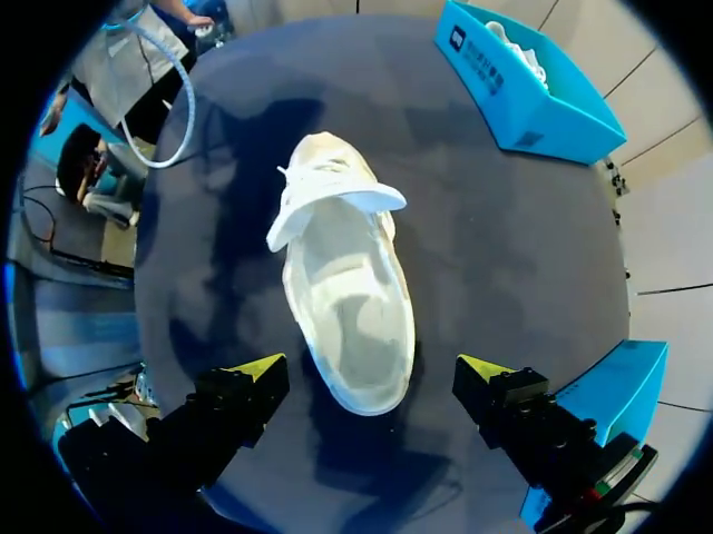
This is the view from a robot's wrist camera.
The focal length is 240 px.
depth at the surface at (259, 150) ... 27.9 centimetres
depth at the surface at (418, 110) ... 29.8 centimetres
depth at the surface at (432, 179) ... 28.4 centimetres
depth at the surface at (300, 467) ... 23.1 centimetres
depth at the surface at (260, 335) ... 25.2 centimetres
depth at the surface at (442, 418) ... 24.9 centimetres
